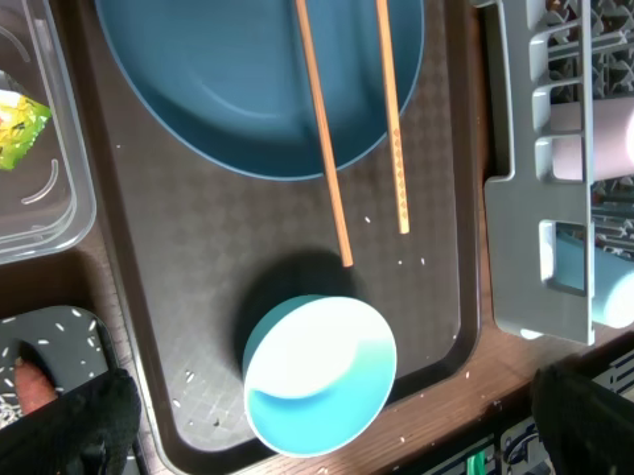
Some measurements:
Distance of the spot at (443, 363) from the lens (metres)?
0.415

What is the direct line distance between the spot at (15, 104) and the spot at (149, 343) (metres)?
0.165

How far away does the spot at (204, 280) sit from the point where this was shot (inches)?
11.9

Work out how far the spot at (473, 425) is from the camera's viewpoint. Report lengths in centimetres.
45.5

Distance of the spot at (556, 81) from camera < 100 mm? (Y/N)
N

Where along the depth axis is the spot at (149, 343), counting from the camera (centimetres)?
29.4

